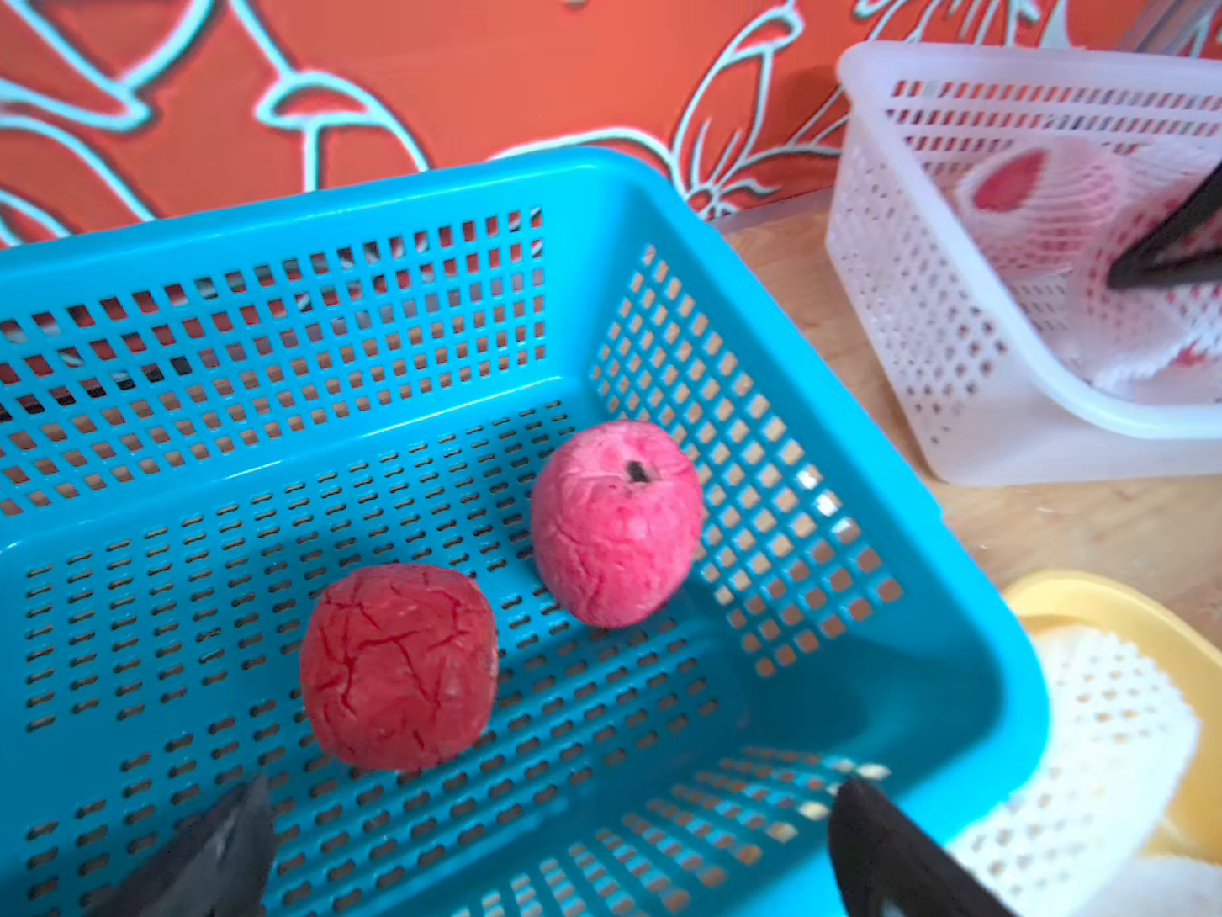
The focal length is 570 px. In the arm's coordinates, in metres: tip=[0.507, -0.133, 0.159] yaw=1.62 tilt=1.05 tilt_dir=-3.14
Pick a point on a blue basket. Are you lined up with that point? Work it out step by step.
Blue basket: at (74, 450)
Spot straight below the gripper: (526, 849)
Error right in the image ≈ -0.194 m
Error up in the image ≈ 0.134 m
Image right, in the arm's axes = (cos(yaw), sin(yaw)) = (cos(1.62), sin(1.62)) = (-0.049, 0.999)
Image up, in the arm's axes = (-sin(yaw), cos(yaw)) = (-0.999, -0.049)
Move = error right × image right + error up × image up = -0.194 × (-0.049, 0.999) + 0.134 × (-0.999, -0.049) = (-0.124, -0.200) m
New position = tip + move = (0.507, -0.133) + (-0.124, -0.200) = (0.383, -0.333) m
Distance to move = √((-0.124)² + (-0.200)²) = 0.235 m
Lined up (within 0.02 m)? 0.235 ≥ 0.02, so no
